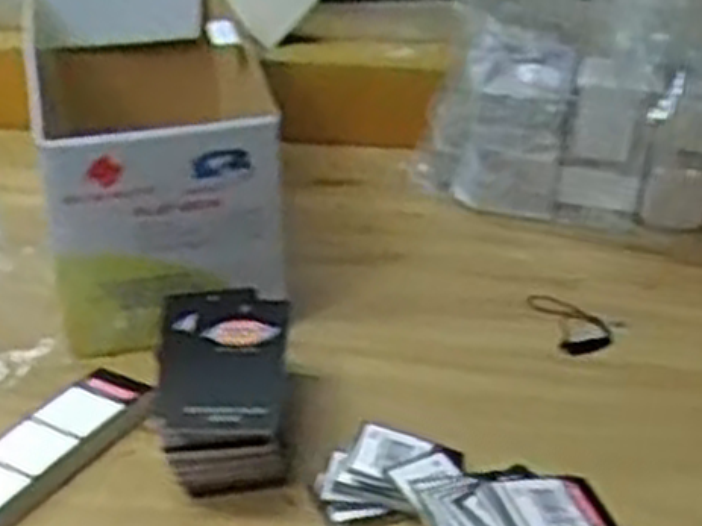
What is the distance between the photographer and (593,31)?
730 mm

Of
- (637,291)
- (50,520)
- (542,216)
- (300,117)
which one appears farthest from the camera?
(300,117)

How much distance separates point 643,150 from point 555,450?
0.240 m

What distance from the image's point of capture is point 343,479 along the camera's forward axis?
56.3 cm

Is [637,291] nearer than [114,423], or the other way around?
[114,423]

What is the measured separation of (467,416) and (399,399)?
3.9cm

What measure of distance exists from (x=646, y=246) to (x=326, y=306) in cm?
21.6

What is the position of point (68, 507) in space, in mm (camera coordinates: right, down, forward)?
(-132, 114, 567)

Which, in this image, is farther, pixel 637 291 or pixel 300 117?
pixel 300 117

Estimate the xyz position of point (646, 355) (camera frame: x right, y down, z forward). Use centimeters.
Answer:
(16.5, 5.1, 66.6)

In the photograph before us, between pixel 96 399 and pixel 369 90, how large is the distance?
14.42 inches

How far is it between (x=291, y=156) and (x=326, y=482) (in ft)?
1.143

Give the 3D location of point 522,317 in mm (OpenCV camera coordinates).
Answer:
(101, 32, 708)

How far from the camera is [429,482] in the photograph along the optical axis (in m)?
0.557

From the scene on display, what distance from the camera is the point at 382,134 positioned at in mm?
913

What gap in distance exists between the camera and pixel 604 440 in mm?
605

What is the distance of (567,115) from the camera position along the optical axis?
76.3 centimetres

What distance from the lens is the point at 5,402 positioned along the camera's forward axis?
25.80 inches

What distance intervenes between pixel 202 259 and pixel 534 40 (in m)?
0.270

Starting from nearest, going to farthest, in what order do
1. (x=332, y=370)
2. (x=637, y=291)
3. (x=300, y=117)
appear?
1. (x=332, y=370)
2. (x=637, y=291)
3. (x=300, y=117)

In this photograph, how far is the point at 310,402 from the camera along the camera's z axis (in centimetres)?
64.4

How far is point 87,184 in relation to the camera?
0.630m

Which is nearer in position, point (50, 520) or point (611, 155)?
point (50, 520)
